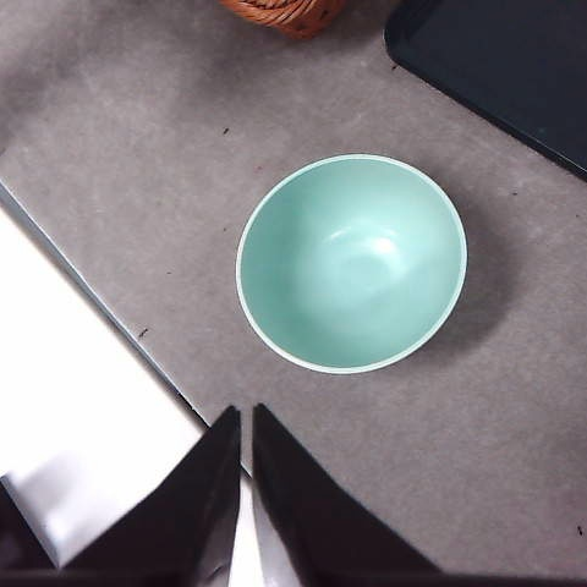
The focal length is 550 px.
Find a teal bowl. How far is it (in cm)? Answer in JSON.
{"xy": [351, 259], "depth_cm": 33.9}
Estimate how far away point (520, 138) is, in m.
0.33
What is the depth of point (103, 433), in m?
0.37
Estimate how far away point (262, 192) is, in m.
0.38
